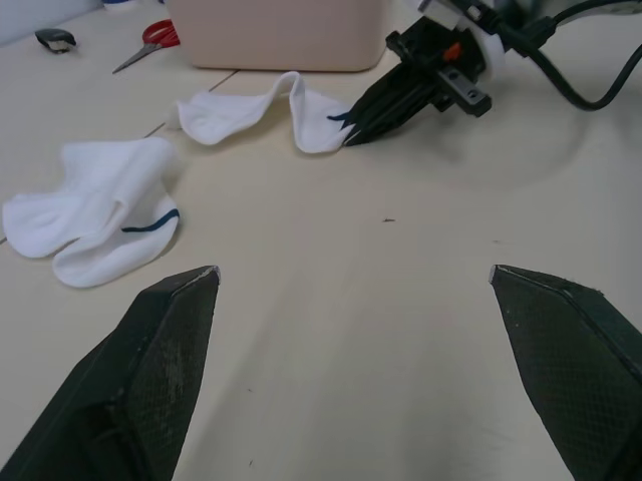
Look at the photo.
Operator: Tell which is farther away: point (373,409) or point (114,233).
Robot: point (114,233)
Operator: Point (21,282) is how far from point (305,326)? Use centimeters. Digits only.
Robot: 17.1
Operator: Work out how far point (232,448) is from the camera's viewpoint. Use centimeters. Digits only.
Robot: 15.2
